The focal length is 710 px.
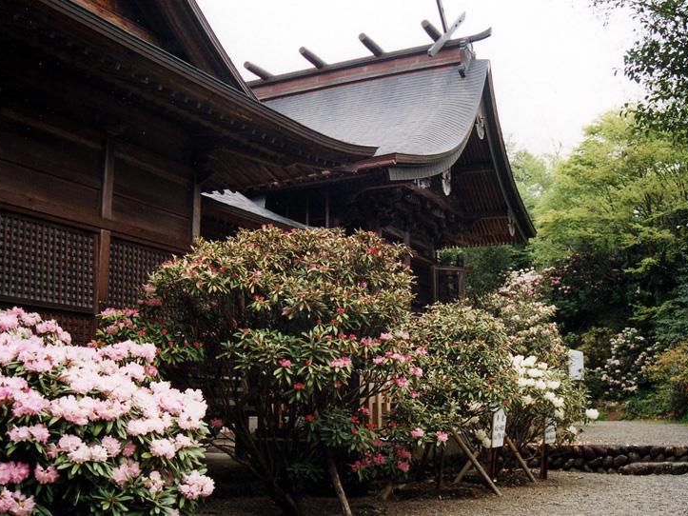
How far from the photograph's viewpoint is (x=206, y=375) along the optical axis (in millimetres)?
5785

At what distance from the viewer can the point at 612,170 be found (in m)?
22.6

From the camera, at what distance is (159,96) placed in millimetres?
5918

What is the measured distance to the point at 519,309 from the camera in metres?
15.4

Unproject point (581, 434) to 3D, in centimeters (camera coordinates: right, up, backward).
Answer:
(429, -318, -1272)

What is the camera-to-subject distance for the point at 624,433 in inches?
509

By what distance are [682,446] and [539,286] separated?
1374 cm

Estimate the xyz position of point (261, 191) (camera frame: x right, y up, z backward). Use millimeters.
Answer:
(-1220, 975, -10450)

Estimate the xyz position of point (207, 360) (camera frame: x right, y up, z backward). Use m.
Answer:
(-1.10, -0.83, -5.73)

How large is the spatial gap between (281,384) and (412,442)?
4.96 ft

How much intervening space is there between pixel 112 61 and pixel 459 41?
10.1 meters

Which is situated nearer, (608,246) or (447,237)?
(447,237)

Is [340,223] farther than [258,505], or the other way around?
[340,223]

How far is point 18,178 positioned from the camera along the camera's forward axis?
569 centimetres

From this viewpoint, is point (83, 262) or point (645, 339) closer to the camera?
point (83, 262)

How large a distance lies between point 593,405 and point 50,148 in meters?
17.8

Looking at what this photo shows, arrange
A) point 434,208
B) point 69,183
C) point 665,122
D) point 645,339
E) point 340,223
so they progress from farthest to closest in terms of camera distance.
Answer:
point 645,339 → point 434,208 → point 340,223 → point 665,122 → point 69,183

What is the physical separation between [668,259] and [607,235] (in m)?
2.16

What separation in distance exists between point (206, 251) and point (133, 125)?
75.7 inches

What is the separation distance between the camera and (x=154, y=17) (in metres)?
7.34

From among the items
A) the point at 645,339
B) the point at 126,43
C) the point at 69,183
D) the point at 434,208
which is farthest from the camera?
the point at 645,339

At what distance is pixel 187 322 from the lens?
565 cm

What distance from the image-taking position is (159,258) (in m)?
7.06
